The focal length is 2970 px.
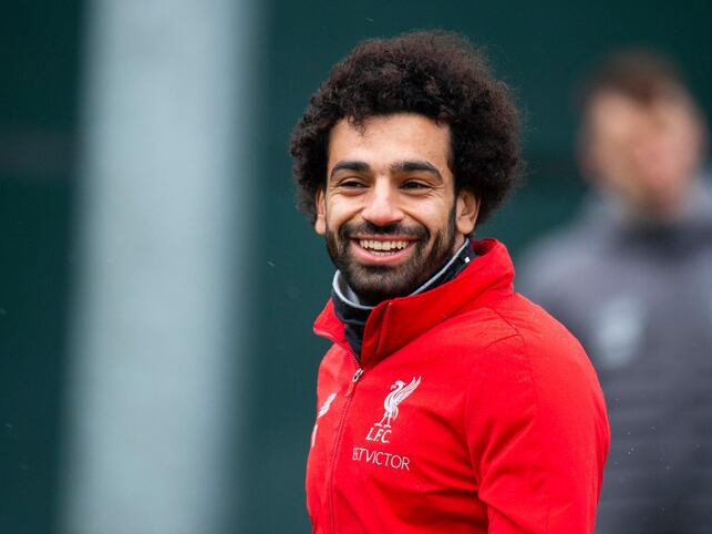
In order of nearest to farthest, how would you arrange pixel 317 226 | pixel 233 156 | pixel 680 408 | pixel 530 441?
pixel 530 441, pixel 317 226, pixel 680 408, pixel 233 156

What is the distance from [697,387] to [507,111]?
13.9ft

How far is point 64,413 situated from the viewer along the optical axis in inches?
631

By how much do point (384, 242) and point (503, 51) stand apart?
10258 millimetres

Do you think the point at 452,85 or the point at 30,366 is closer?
the point at 452,85

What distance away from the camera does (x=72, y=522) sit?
51.6ft

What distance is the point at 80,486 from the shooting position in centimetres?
1577

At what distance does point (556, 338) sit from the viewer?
211 inches

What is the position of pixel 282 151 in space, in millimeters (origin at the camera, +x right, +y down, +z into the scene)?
(-395, -625, 16034)

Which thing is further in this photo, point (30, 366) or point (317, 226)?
point (30, 366)

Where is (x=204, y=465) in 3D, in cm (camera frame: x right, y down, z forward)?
(-80, 105, 1565)

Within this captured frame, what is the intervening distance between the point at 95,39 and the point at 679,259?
6.40m

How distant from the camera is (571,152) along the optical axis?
1621 centimetres

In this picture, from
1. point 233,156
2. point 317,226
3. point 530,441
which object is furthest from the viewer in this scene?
point 233,156

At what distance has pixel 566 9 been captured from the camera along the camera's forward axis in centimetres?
1662

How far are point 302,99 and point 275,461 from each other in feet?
6.45

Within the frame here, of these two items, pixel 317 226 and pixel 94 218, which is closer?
pixel 317 226

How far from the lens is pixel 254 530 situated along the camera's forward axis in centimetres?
1582

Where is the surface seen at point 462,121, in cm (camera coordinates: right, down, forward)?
(21, -28, 576)

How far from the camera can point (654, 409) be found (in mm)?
10111

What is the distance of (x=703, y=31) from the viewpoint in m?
16.6

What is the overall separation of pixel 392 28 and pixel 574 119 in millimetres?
1161

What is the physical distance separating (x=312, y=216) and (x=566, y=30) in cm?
1029
